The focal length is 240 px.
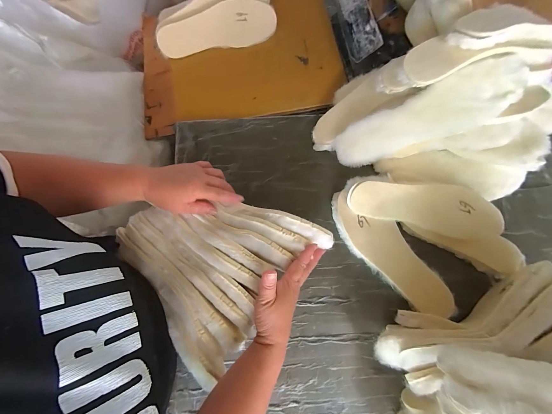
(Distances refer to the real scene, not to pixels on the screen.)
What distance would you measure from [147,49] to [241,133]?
35.4cm

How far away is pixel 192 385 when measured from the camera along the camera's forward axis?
1.369 feet

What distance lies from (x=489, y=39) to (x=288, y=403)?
0.639 meters

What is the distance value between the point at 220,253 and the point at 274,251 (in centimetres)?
8.6

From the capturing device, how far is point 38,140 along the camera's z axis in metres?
0.400

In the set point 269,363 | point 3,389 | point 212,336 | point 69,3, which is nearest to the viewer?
point 3,389

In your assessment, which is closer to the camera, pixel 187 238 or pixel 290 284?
pixel 290 284

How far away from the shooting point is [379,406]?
41.6 cm

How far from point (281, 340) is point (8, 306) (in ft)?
0.886

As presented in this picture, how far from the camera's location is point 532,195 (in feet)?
1.600

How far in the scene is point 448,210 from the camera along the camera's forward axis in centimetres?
43.9

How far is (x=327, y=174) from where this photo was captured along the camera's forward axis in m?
0.497

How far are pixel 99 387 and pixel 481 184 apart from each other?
615 millimetres

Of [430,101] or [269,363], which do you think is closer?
[269,363]

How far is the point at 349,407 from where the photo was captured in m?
0.416

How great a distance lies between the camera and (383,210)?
0.441 meters

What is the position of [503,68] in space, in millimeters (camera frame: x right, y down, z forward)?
(337, -205, 356)

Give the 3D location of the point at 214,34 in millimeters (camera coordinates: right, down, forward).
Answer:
(-150, -418, 584)

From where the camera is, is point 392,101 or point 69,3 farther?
point 69,3

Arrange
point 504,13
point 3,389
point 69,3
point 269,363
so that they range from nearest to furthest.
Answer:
1. point 3,389
2. point 269,363
3. point 504,13
4. point 69,3

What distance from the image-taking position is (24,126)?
38.8cm

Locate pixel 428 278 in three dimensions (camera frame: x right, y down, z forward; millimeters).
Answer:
(277, 130, 436)

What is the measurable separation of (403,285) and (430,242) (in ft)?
0.337
